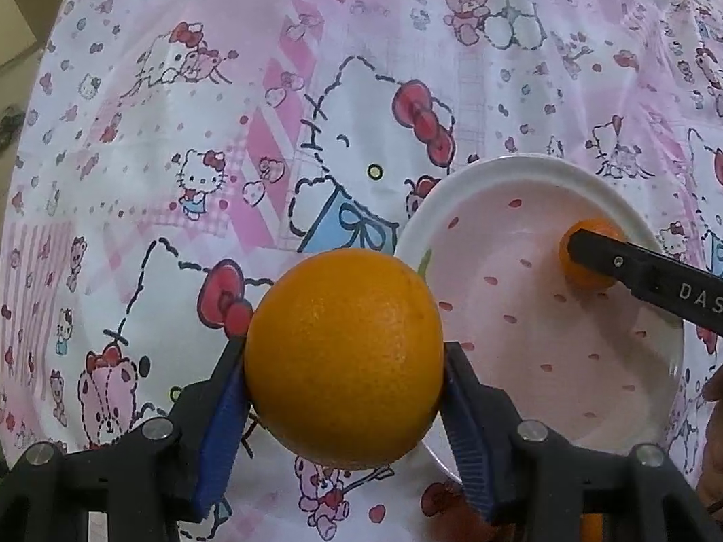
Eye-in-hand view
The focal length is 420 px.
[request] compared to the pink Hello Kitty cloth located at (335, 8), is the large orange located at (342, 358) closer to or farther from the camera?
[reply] Closer.
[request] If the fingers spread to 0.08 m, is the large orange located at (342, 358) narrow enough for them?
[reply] Yes.
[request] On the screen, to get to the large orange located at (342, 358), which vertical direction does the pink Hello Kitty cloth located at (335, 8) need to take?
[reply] Down.
